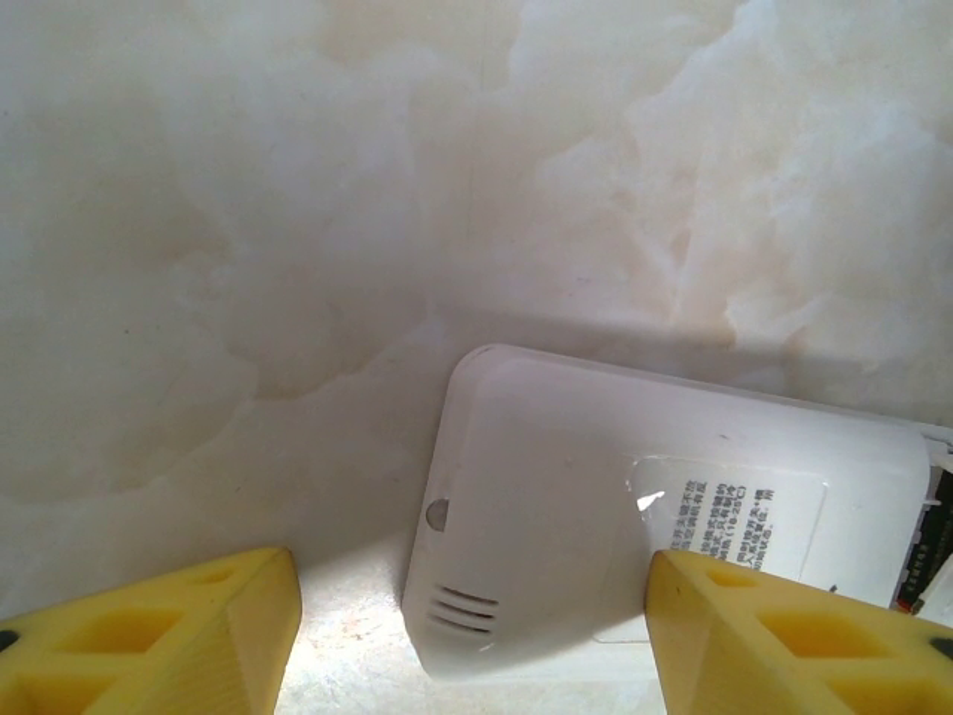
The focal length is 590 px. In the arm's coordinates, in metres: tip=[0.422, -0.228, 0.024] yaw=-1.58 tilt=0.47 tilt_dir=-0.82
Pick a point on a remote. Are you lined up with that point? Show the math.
Remote: at (596, 492)
Where the gripper would land: (471, 576)
Offset right in the image ~ 0.016 m
Offset up in the image ~ 0.015 m
Image right, in the arm's axes = (cos(yaw), sin(yaw)) = (cos(-1.58), sin(-1.58)) = (-0.009, -1.000)
Image up, in the arm's axes = (-sin(yaw), cos(yaw)) = (1.000, -0.009)
Move = offset right * image right + offset up * image up = 0.016 * (-0.009, -1.000) + 0.015 * (1.000, -0.009) = (0.015, -0.016) m
Target = tip + move = (0.422, -0.228) + (0.015, -0.016) = (0.437, -0.244) m
Length of the move = sqrt(0.015**2 + (-0.016)**2) = 0.022 m
Lined up (within 0.02 m)? 0.022 >= 0.02, so no
